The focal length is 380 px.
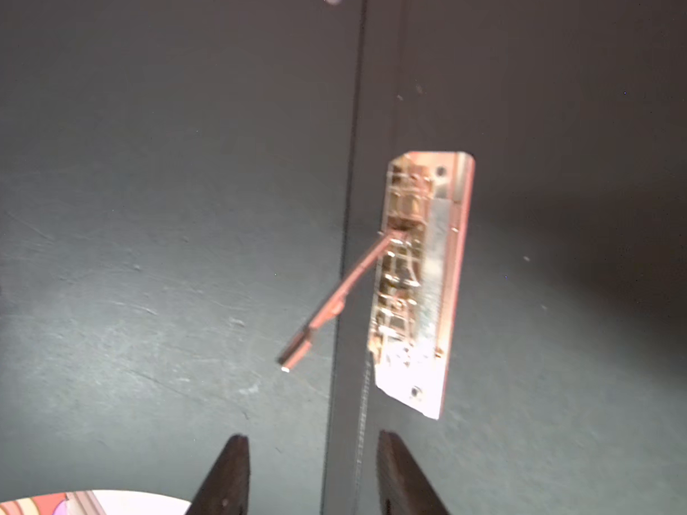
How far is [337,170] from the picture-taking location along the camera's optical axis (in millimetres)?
164

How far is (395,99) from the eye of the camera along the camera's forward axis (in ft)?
0.499

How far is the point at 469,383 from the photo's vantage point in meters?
0.155

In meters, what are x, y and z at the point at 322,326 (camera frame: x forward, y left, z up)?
(0.181, 0.011, -0.030)

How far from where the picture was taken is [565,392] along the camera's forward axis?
13.6 cm

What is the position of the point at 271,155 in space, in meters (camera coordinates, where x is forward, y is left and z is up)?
(0.164, 0.033, 0.042)

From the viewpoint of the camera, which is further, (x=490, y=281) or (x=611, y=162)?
(x=490, y=281)

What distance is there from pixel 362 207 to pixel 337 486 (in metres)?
0.134

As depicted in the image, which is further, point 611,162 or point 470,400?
point 470,400

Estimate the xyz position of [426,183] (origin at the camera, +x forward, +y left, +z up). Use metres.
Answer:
(0.153, -0.032, 0.028)

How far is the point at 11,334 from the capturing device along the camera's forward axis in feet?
0.630

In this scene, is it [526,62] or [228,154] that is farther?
[228,154]

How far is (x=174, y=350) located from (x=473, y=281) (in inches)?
5.78

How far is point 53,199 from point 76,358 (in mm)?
81

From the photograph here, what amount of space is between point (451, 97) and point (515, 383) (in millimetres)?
101

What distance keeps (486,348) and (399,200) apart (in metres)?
0.063

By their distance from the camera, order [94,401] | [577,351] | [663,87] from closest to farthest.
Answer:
[663,87], [577,351], [94,401]

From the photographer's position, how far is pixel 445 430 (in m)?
0.163

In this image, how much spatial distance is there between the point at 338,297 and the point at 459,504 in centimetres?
9.2

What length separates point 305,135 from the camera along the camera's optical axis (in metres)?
0.162

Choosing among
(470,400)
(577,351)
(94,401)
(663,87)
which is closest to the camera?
(663,87)

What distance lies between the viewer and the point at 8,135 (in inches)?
6.70

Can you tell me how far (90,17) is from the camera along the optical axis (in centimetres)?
16.0
